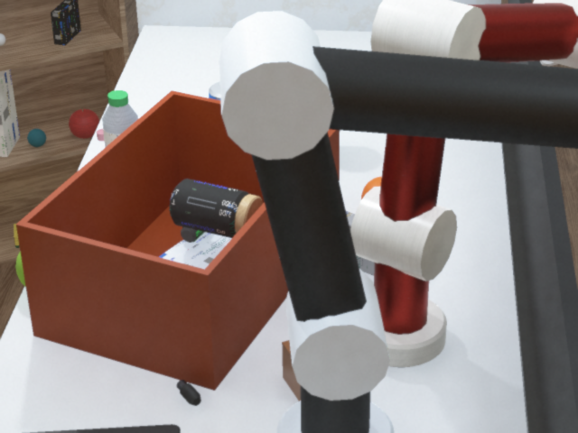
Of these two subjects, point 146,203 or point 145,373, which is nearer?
point 145,373

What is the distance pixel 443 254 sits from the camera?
4.960 ft

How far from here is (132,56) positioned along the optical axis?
2298mm

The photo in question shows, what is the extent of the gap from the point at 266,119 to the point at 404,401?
50.3 cm

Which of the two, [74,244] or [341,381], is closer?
[341,381]

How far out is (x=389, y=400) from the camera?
1.50 metres

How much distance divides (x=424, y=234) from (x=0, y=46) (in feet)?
5.26

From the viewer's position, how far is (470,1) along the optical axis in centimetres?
232.1

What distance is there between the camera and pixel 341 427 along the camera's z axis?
136.3 cm

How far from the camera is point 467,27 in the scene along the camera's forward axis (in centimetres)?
137.1

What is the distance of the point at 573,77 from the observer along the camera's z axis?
3.873 ft

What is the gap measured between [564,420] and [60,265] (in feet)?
2.02

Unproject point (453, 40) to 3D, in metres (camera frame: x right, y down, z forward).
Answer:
(0.175, -0.187, 1.352)

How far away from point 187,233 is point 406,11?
45.2 centimetres

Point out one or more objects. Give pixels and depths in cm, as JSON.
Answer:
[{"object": "jar", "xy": [211, 207], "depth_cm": 160.1}]

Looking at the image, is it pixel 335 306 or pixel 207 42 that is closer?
pixel 335 306

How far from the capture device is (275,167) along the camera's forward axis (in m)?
1.19

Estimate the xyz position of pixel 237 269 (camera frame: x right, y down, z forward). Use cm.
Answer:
(-6.1, 6.2, 150.5)
